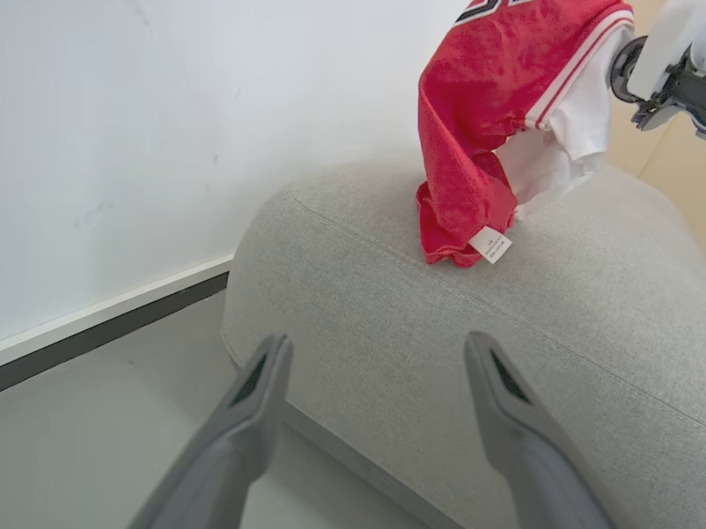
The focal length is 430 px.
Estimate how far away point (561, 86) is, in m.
0.314
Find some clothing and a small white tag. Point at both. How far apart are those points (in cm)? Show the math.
Clothing: pixel (537, 27), depth: about 30.3 cm
Small white tag: pixel (490, 241), depth: about 37.6 cm
Offset across the image: about 14.5 cm
Depth offset = 37.6 - 30.3 = 7.3 cm
Straight-line distance = sqrt(offset across the image^2 + depth offset^2) = sqrt(14.5^2 + 7.3^2) = 16.2 cm
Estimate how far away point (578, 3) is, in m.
0.295
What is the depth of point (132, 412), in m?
0.550
